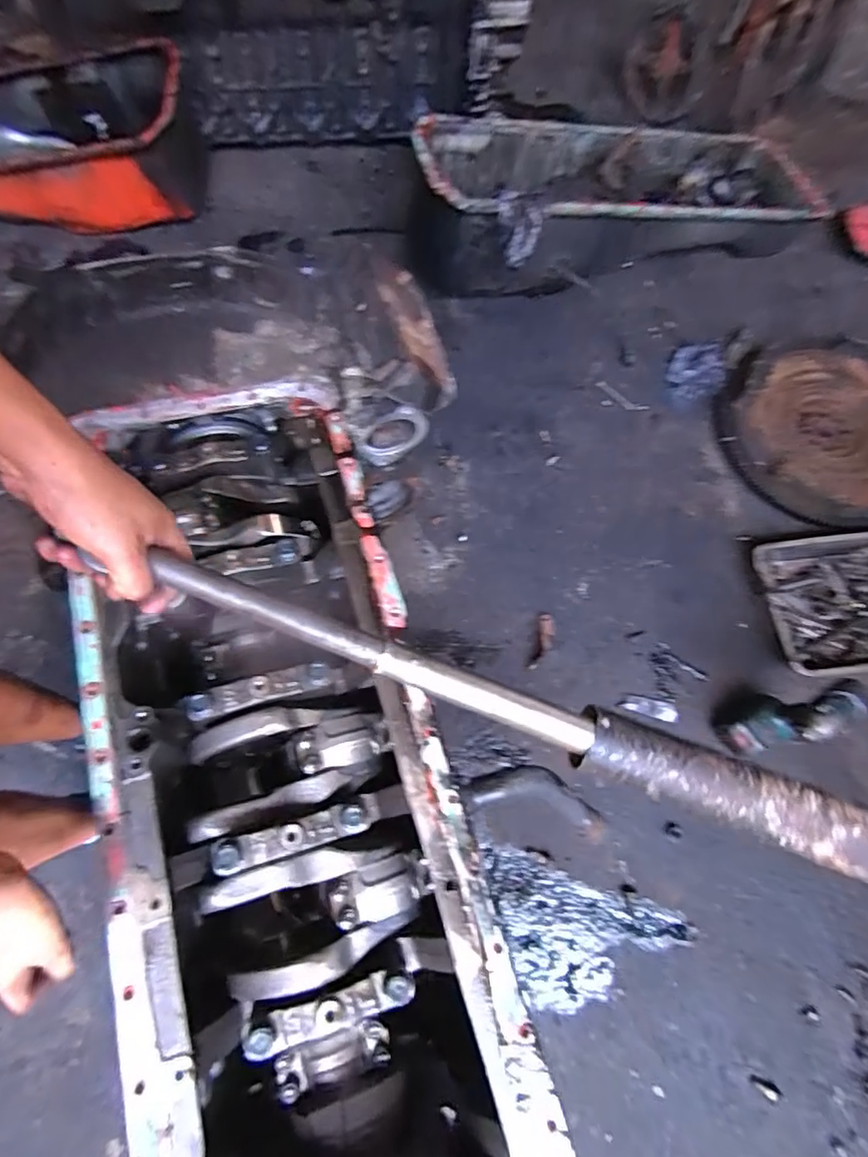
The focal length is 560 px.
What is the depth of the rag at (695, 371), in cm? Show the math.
Edge pixels: (690, 344), (690, 406)
Real span ~ 15.9 cm
Apparent span = 406 - 344 = 62 px
Distance = focal length * real span / apparent span = 560 * 15.9 / 62 = 143.6 cm
